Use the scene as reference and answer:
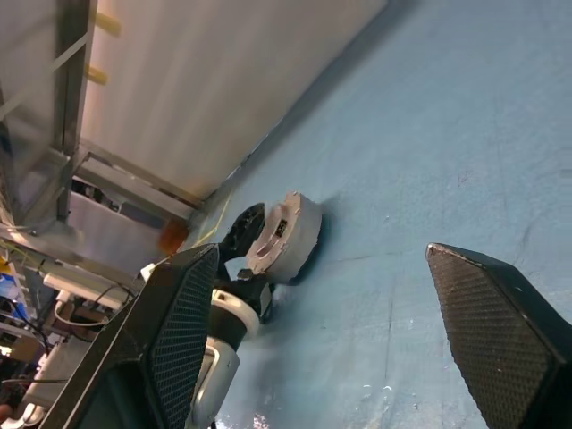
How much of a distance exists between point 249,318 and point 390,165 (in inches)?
7.62

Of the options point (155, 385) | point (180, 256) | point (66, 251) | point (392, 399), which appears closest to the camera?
point (155, 385)

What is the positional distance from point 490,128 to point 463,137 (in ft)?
0.069

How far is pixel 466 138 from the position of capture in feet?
0.882

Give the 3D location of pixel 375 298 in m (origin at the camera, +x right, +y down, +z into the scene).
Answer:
(0.072, 0.063, 0.269)

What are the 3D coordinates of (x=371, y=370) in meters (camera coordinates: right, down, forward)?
(0.061, 0.106, 0.240)

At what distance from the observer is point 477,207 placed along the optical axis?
232mm

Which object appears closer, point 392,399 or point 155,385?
point 155,385

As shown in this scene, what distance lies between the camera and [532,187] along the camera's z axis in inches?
8.09

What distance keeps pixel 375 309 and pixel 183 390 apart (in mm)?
213

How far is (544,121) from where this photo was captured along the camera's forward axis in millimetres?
218

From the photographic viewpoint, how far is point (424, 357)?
0.210 metres

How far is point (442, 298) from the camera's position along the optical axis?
96mm

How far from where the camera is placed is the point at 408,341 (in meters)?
0.226

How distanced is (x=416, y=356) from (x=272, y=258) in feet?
0.552

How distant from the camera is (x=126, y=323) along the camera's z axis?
63 mm

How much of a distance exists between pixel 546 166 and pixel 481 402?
18.2 cm

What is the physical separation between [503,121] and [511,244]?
3.86 inches

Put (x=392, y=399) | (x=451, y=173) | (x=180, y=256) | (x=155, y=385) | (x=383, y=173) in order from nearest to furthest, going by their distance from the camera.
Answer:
(x=155, y=385) < (x=180, y=256) < (x=392, y=399) < (x=451, y=173) < (x=383, y=173)

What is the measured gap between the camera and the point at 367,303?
273mm

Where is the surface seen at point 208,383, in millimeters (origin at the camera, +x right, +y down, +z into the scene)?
(-53, 122, 255)

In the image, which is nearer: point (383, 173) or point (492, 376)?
point (492, 376)

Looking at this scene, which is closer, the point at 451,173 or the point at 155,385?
the point at 155,385
